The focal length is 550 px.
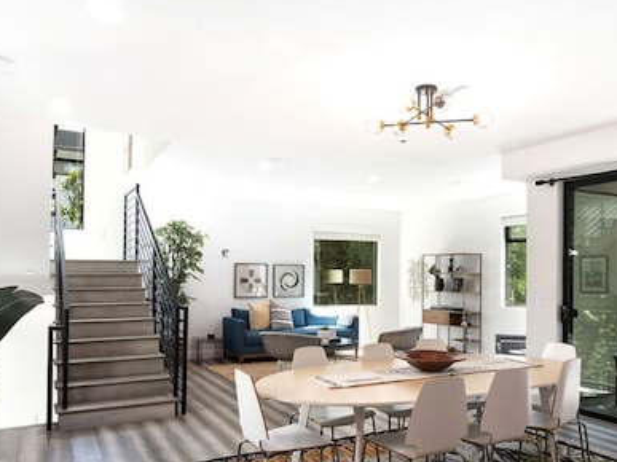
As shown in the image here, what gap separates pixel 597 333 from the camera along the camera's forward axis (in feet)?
16.8

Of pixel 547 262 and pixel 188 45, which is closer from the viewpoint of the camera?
pixel 188 45

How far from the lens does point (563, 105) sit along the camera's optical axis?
13.8ft

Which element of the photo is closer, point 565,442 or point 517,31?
point 517,31

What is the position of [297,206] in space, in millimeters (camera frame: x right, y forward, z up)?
(-179, 9963, 426)

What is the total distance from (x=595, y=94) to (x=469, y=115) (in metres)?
0.96

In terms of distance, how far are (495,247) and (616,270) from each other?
12.4ft

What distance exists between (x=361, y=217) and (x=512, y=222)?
302cm

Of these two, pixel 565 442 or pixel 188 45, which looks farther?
pixel 565 442

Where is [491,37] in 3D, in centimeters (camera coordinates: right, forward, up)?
(102, 309, 107)

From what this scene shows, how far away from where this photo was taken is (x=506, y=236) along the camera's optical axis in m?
8.67

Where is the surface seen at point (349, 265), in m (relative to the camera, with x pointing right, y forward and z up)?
(0.81, 10.50, -0.67)

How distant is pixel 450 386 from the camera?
9.02 ft

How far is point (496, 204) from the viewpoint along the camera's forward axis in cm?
883

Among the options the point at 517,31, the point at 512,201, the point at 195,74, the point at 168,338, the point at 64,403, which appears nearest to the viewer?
the point at 517,31

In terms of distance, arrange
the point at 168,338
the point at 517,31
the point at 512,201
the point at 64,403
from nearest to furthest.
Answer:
the point at 517,31 → the point at 64,403 → the point at 168,338 → the point at 512,201

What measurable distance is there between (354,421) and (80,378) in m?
3.31

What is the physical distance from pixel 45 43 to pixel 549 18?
2849 millimetres

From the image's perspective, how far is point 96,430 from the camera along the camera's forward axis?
4.79 meters

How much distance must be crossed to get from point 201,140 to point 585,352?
440 centimetres

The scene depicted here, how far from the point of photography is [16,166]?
17.0 feet

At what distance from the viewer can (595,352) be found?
514cm

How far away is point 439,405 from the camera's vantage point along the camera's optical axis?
108 inches
